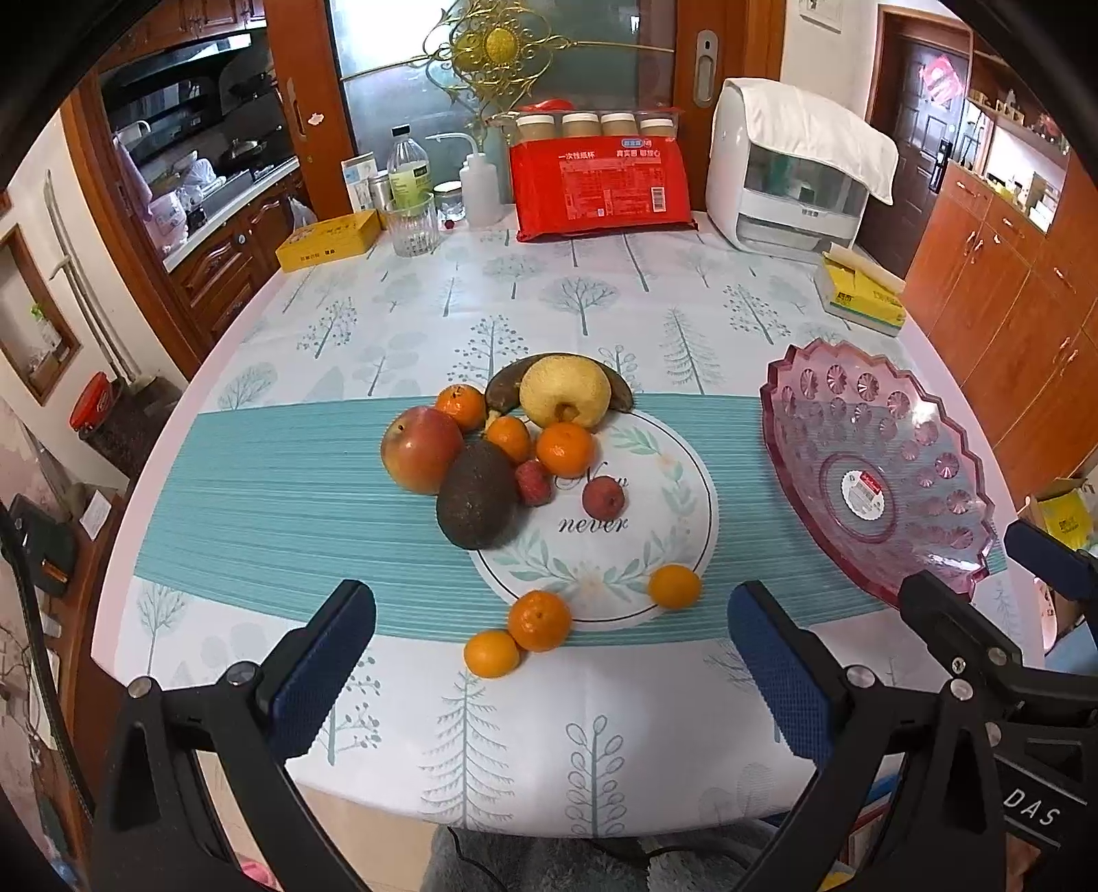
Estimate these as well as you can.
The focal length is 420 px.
The arm nudges the dark avocado directly toward the yellow round fruit @ [672, 587]. In which image direction does the dark avocado move, right or left?
=> right
If this image had been mistakenly mirrored left-to-right, on which side of the dark avocado would the yellow round fruit @ [672, 587] appear, left or right?
=> left
If you could just squeeze the dark avocado through an opening, would the yellow round fruit @ [672, 587] make it through that same opening?
=> yes
If the dark avocado were tagged 'large' and the yellow round fruit @ [672, 587] tagged 'small', would the tags be wrong?
=> no
